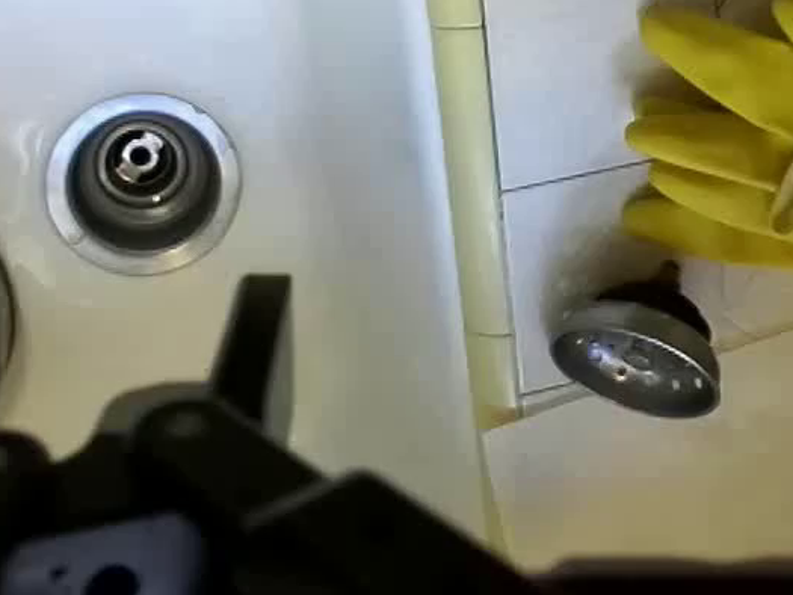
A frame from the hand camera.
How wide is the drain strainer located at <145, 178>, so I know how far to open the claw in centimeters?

10.9

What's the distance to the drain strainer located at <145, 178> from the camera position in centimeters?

65.4

